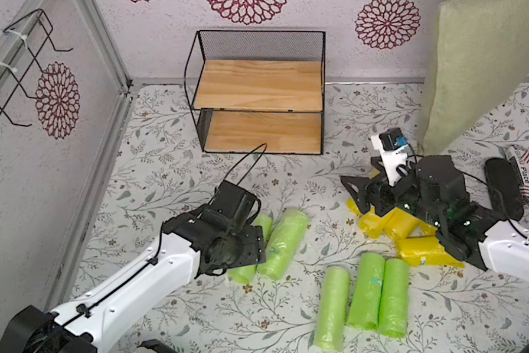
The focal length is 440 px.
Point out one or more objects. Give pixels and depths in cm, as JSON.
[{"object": "black oval object", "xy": [507, 171], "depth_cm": 102.4}, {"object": "green cushion pillow", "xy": [489, 35], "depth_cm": 85.9}]
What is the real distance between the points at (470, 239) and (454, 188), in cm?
7.3
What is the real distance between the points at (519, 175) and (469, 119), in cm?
17.2
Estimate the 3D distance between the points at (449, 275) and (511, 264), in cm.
33.6
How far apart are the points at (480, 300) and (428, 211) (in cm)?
30.5
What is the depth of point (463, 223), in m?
0.648
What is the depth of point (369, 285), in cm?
82.8
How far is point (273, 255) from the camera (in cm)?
87.6
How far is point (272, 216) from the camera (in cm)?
97.5
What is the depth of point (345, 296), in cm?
82.8
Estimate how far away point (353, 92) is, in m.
1.221
